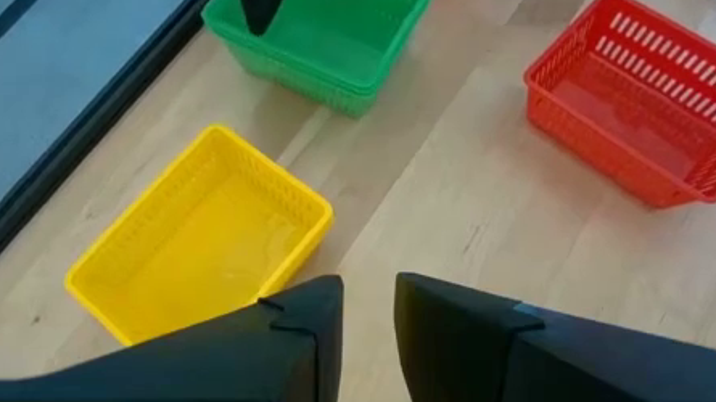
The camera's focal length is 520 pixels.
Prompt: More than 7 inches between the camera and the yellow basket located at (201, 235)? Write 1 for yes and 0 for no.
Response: 1

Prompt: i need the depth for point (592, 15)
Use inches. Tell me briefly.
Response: Close to 17.5 inches.

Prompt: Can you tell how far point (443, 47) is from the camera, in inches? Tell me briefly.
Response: Close to 19.0 inches.

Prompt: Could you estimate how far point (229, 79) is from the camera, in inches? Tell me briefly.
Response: Somewhere near 18.3 inches.

